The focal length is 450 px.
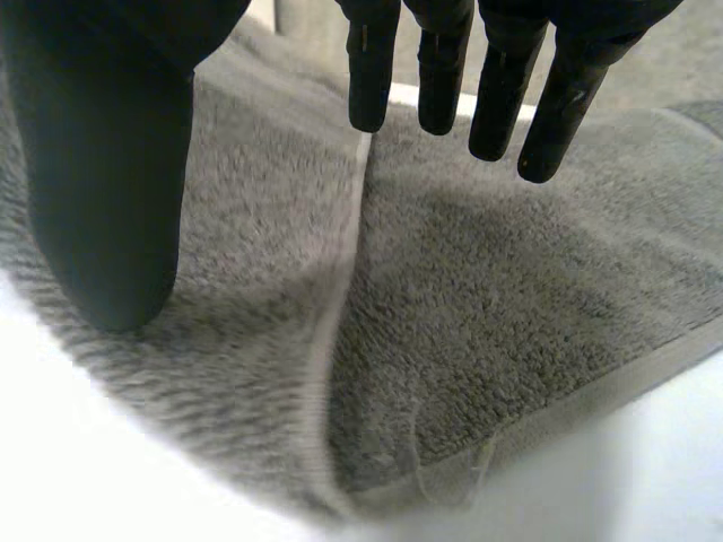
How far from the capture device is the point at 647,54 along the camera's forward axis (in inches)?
19.39

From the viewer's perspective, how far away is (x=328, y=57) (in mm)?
794

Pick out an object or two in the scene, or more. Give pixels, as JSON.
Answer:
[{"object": "cloth", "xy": [485, 305]}]

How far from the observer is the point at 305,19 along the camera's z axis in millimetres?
798
